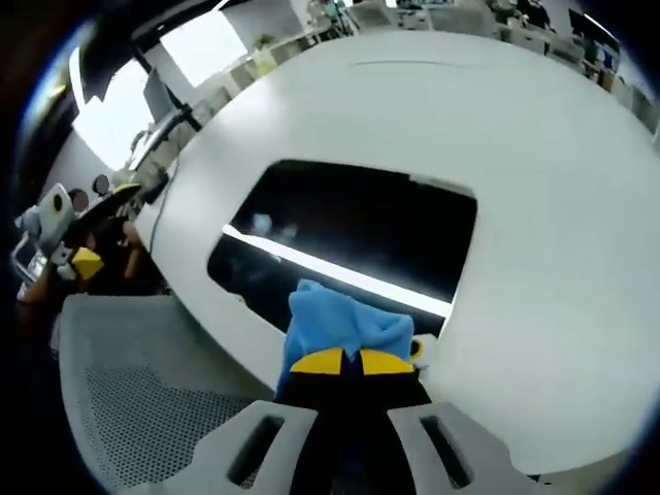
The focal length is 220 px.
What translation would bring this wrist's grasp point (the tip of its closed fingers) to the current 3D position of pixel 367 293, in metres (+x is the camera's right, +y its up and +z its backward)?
(0.007, 0.029, -0.013)

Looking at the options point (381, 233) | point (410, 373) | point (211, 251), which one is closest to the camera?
point (410, 373)

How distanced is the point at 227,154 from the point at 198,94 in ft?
15.822

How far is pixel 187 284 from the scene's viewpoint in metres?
0.215

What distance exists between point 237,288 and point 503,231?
22.6cm

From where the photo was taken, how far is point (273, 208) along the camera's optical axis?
0.671ft

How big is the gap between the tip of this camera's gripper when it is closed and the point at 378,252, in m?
0.062

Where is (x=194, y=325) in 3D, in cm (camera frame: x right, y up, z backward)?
(-16.3, -8.1, -19.5)

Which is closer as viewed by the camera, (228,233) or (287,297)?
(287,297)

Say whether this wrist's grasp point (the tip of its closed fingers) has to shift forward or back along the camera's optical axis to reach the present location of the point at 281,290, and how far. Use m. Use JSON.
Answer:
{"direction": "forward", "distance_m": 0.035}

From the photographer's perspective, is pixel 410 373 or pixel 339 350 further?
pixel 339 350

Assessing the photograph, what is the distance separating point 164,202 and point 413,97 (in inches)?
20.73

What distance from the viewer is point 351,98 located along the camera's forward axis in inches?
11.03

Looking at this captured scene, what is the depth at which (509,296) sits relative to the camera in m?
0.113

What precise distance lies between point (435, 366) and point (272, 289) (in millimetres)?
131

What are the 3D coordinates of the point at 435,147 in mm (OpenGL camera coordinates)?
(95, 105, -185)

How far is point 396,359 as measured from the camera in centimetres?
9.3

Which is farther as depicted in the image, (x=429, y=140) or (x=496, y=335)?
(x=429, y=140)

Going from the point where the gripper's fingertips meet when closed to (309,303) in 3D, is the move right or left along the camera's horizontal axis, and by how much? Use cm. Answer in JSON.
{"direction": "left", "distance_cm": 2.9}

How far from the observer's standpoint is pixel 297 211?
19.2 centimetres

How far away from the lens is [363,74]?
12.81 inches

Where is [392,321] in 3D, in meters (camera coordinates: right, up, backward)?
(0.029, -0.038, -0.115)

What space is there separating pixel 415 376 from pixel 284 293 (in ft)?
0.372

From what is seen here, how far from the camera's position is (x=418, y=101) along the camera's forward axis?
23.1cm

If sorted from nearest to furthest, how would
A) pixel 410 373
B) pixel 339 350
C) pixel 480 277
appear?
pixel 410 373
pixel 339 350
pixel 480 277

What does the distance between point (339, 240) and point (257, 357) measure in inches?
4.49

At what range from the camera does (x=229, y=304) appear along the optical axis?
18.0cm
